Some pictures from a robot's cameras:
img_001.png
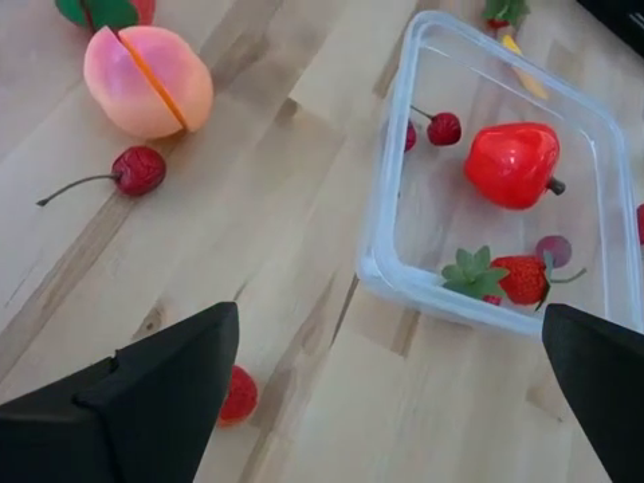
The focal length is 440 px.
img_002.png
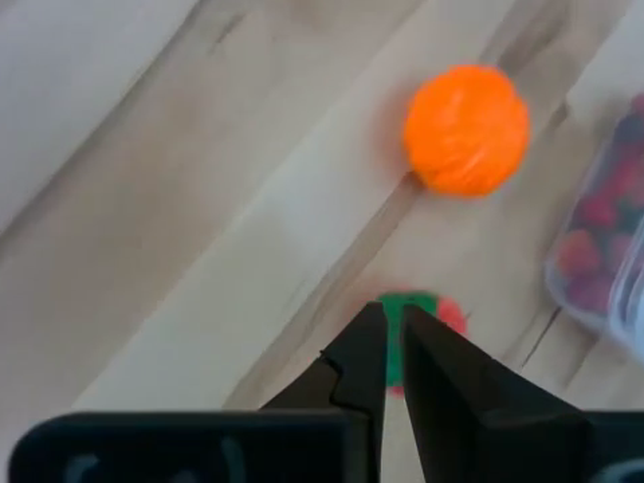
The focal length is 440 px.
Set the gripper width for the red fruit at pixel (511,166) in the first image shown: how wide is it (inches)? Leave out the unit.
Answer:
2.1
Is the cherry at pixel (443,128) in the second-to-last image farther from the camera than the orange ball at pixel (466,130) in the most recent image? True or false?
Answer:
True.
